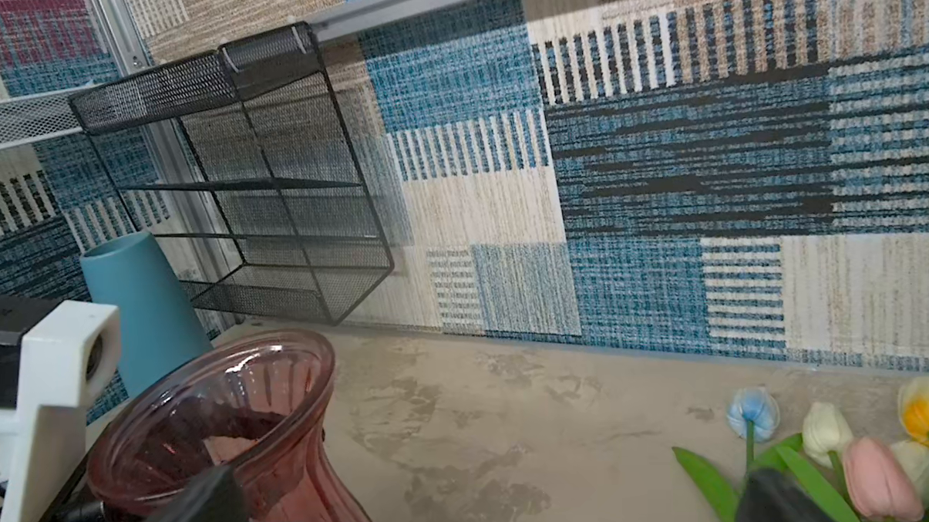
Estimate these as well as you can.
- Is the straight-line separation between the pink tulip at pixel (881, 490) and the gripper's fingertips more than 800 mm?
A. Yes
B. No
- B
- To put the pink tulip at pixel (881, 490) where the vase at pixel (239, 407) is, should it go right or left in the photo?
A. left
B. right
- A
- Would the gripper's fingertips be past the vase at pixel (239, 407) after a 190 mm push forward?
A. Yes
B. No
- A
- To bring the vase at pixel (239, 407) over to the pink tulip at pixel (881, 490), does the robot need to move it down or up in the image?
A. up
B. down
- B
